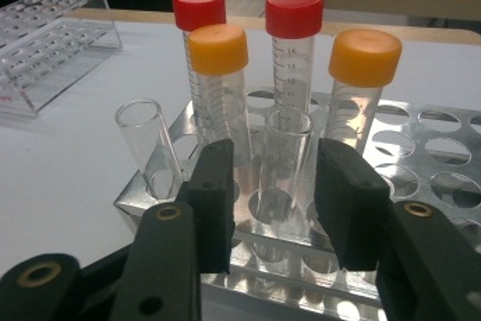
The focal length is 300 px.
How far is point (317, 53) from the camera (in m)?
0.37
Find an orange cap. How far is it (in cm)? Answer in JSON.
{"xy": [367, 49], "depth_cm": 8.9}
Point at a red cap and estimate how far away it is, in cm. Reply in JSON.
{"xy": [293, 16], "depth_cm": 10.5}
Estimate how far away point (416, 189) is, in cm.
12.2
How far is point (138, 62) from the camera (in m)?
0.37
